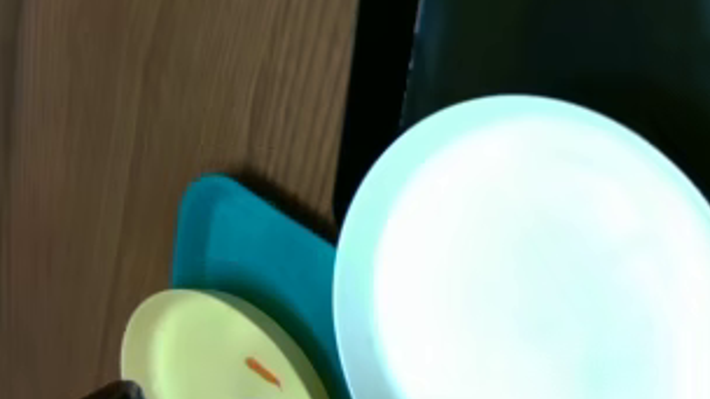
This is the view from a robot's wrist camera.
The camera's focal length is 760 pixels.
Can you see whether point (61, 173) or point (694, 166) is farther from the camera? Point (61, 173)
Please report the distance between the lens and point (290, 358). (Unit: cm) 46.4 cm
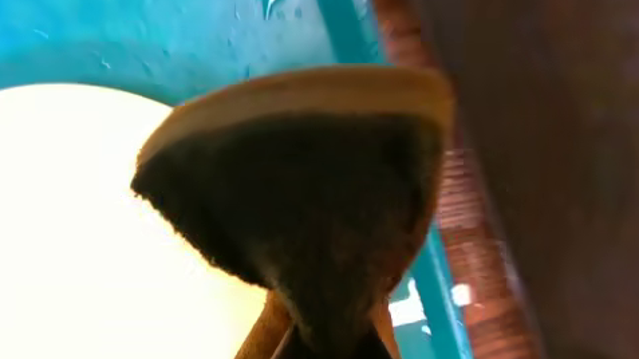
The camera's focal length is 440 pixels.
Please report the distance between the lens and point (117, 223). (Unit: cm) 17.6 cm
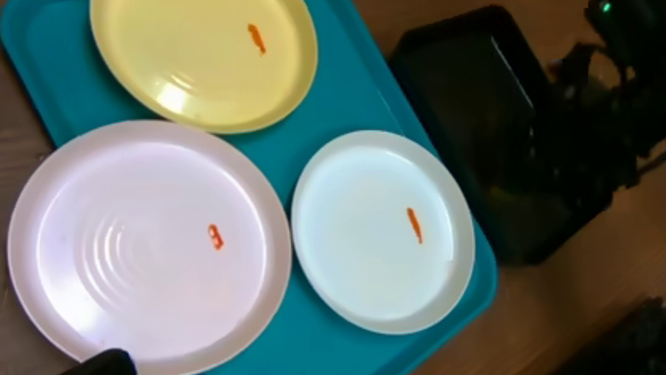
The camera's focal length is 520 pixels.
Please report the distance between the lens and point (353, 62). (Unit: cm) 53.3 cm
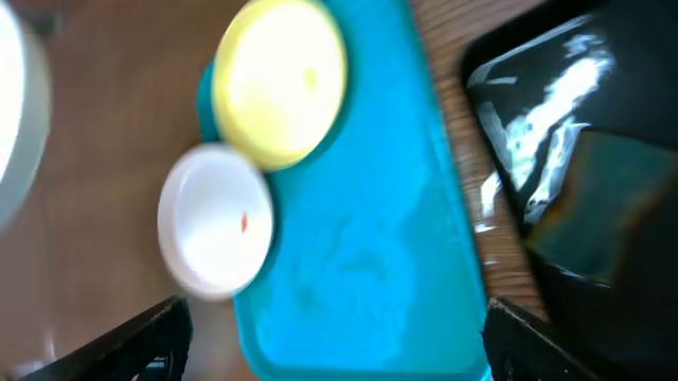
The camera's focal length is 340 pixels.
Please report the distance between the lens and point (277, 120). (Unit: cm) 40.3 cm
